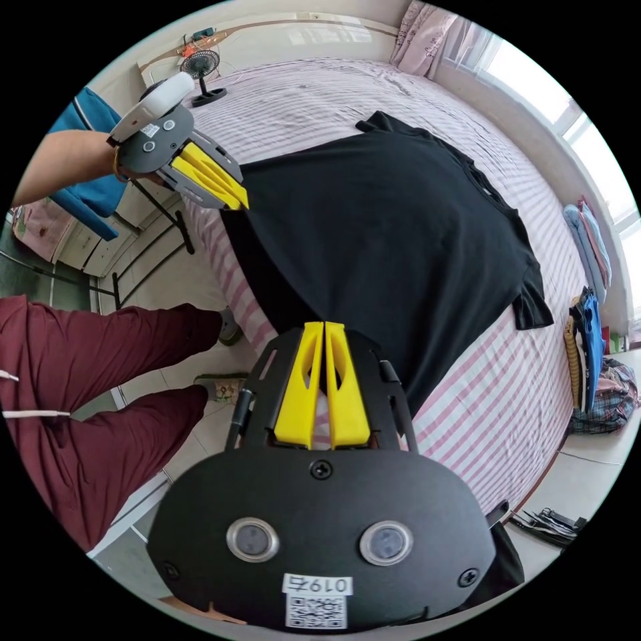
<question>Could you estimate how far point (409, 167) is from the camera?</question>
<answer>I'd say 29.6 centimetres.</answer>
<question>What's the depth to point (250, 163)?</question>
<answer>Around 27.7 centimetres.</answer>
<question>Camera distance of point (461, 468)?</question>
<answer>Its depth is about 22.2 centimetres.</answer>
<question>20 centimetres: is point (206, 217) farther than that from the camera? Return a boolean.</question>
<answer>True</answer>
